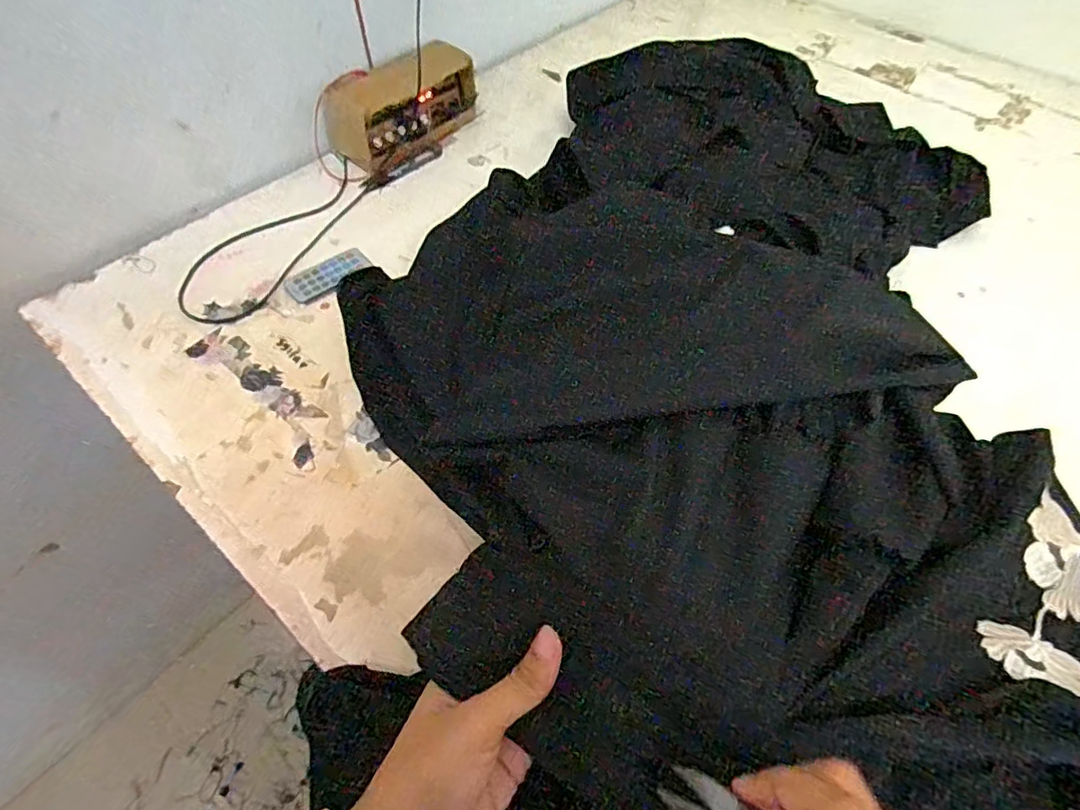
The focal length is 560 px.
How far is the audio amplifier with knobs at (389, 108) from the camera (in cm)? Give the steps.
Opposite edges: (326, 138), (474, 76)
Physical span across the line of sight ≈ 19.9 cm
Apparent span = √((474 − 326)² + (138 − 76)²) = 160 px
Depth = focal length × physical span / apparent span = 560 × 19.9 / 160 = 69.7 cm
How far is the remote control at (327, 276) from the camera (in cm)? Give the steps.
Opposite edges: (288, 295), (366, 256)
Physical span across the line of sight ≈ 9.0 cm
Apparent span = √((366 − 288)² + (295 − 256)²) = 87 px
Depth = focal length × physical span / apparent span = 560 × 9.0 / 87 = 57.9 cm
